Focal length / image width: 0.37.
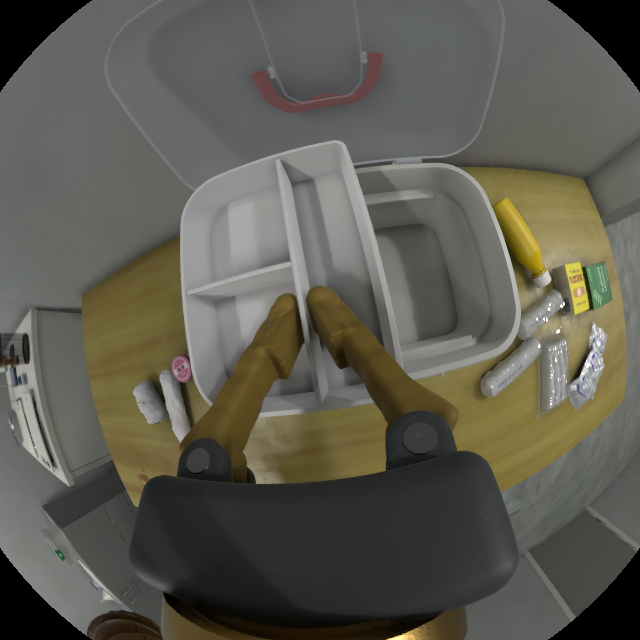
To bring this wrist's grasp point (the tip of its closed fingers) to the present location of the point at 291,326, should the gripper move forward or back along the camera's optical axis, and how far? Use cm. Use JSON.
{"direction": "back", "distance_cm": 2.1}

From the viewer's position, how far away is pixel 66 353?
0.37 meters

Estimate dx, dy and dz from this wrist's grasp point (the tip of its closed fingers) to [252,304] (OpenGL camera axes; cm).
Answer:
(-3.8, 0.5, -1.8)

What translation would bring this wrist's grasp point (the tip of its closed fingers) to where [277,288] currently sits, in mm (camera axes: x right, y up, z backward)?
(-21, 15, -16)

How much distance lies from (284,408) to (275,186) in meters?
0.15

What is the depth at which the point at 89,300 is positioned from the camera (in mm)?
346

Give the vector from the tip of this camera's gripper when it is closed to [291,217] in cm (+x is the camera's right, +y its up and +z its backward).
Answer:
(-1.0, 5.4, 0.7)

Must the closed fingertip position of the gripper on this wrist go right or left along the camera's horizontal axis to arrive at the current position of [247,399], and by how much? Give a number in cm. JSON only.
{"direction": "left", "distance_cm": 2.1}

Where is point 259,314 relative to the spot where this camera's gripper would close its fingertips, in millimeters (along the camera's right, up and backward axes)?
(-33, -2, -17)

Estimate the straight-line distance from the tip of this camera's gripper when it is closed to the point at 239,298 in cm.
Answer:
5.3

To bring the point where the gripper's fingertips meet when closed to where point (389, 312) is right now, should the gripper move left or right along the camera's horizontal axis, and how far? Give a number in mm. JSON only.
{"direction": "right", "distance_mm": 40}

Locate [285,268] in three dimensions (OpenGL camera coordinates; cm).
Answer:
(-1.8, 2.7, -12.1)

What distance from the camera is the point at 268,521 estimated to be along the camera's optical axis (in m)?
0.03

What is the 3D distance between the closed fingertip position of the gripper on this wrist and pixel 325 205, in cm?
7.6

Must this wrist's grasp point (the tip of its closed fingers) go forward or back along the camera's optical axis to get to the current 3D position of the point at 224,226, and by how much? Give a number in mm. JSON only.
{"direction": "forward", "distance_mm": 25}

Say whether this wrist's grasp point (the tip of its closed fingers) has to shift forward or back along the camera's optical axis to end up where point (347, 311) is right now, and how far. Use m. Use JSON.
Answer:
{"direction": "back", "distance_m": 0.027}

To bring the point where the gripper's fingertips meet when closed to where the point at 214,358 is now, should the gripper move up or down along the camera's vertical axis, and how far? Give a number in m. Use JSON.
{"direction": "down", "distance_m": 0.031}

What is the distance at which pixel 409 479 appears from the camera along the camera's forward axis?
3.5 centimetres

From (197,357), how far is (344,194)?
143 mm

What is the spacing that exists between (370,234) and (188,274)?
110mm
